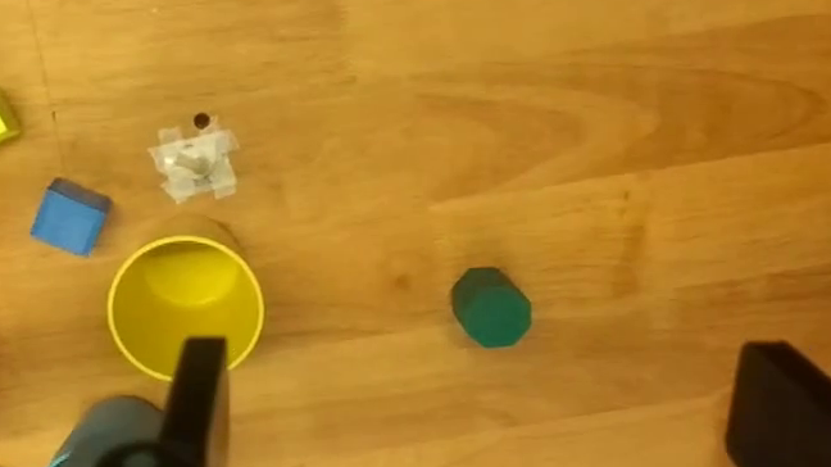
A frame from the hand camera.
Q1. Were the photo printed and hung upside down on a wall, which of the small blue block at column 71, row 217 or the yellow cup would be seen nearer the floor?
A. the small blue block
B. the yellow cup
A1. A

Q2. A curtain is lowered over the photo from its top edge. Which of the yellow cup or the small blue block at column 71, row 217 gets covered first?
A. the small blue block
B. the yellow cup
A2. A

